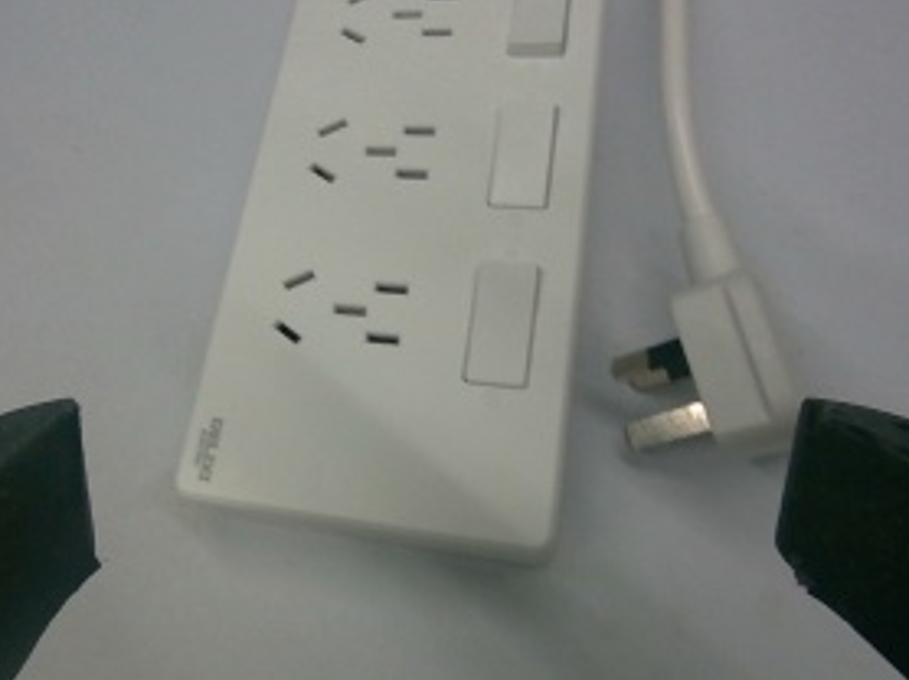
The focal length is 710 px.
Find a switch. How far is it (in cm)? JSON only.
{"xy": [508, 279], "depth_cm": 16.0}
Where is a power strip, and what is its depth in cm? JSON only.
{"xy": [384, 410], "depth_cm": 15.8}
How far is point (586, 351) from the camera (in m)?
0.177
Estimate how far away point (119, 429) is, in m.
0.201
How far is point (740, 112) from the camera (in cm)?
18.8
